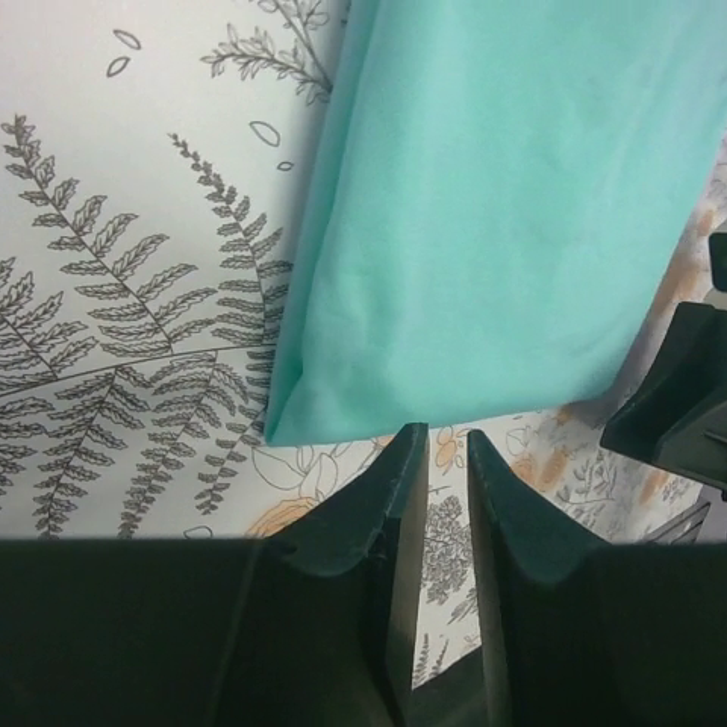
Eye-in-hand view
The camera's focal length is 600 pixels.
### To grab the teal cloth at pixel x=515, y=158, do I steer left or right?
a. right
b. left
a

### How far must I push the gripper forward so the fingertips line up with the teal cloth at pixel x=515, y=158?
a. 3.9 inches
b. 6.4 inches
a

